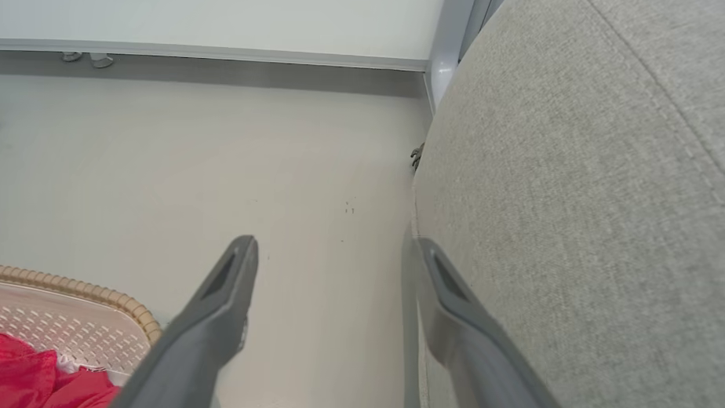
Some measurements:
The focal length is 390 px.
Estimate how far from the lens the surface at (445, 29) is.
About 57.1 cm from the camera.

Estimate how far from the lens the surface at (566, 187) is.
About 16.1 cm from the camera.

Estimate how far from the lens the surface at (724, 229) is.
About 11.6 cm from the camera.

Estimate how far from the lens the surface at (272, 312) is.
About 40.9 cm from the camera.

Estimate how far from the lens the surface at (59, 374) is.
About 30.1 cm from the camera.

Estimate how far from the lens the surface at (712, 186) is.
About 12.4 cm from the camera.

